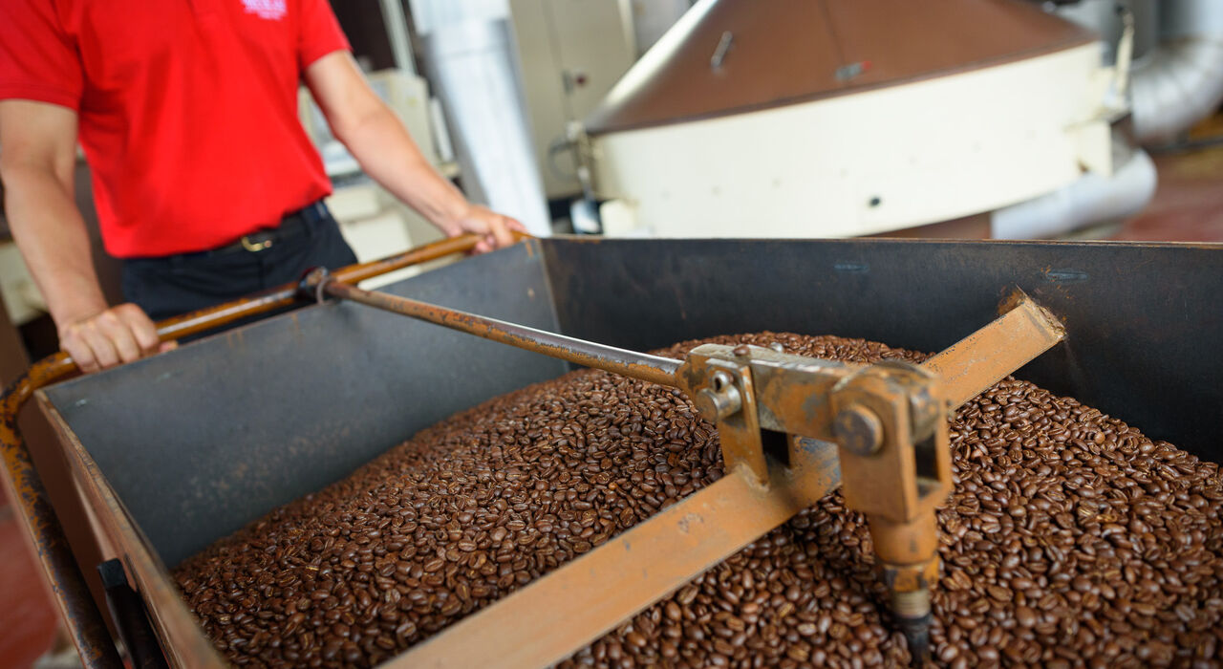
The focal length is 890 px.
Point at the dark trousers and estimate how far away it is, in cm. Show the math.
Pixel: (236, 266)
Endpoints: (126, 297), (341, 239)
Size in the image = √((341 − 126)² + (297 − 239)²) = 223 px
Real size ≈ 32.7 cm
Depth = focal length × real size / size in the image = 890 × 32.7 / 223 = 130.5 cm
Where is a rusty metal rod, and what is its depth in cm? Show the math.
Pixel: (519, 335)
Endpoints: (323, 287), (673, 375)
Size in the image = √((673 − 323)² + (375 − 287)²) = 361 px
Real size ≈ 34.7 cm
Depth = focal length × real size / size in the image = 890 × 34.7 / 361 = 85.5 cm
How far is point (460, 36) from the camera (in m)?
2.263
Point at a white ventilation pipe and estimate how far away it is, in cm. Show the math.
Pixel: (1080, 204)
Endpoints: (991, 234), (1154, 176)
Size in the image = √((1154 − 991)² + (234 − 176)²) = 173 px
Real size ≈ 45.9 cm
Depth = focal length × real size / size in the image = 890 × 45.9 / 173 = 236.1 cm
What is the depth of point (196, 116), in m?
1.240
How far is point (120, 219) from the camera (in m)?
1.248
